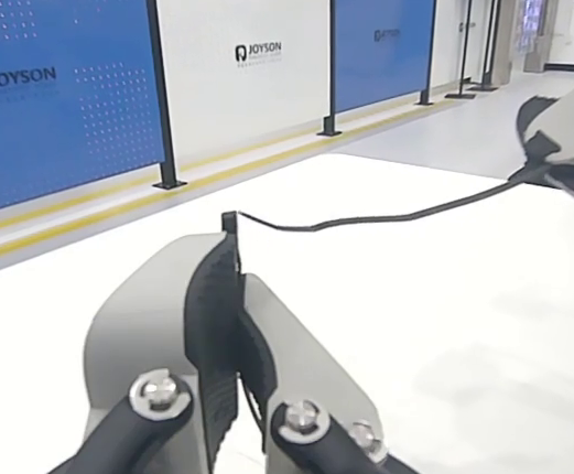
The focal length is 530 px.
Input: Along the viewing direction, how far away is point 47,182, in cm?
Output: It's about 215.1 cm away.
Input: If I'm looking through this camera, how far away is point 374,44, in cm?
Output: Close to 357.0 cm.
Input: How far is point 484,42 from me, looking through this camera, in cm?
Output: I'd say 455.0 cm.
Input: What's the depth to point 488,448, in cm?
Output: I'd say 27.9 cm.
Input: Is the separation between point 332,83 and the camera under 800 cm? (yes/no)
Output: yes
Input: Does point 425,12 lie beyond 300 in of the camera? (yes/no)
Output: no
